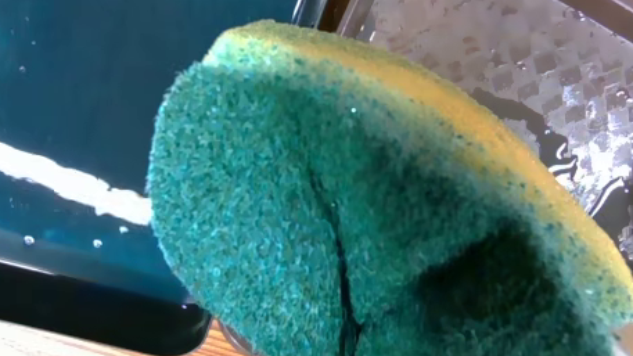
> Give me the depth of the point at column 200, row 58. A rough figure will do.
It's roughly 24 centimetres from the lens.
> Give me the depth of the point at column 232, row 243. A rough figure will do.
It's roughly 7 centimetres from the lens.
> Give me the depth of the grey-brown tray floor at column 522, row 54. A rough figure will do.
It's roughly 24 centimetres from the lens.
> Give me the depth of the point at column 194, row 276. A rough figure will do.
It's roughly 7 centimetres from the lens.
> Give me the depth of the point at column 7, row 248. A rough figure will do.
It's roughly 29 centimetres from the lens.
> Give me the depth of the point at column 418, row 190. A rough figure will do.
It's roughly 6 centimetres from the lens.
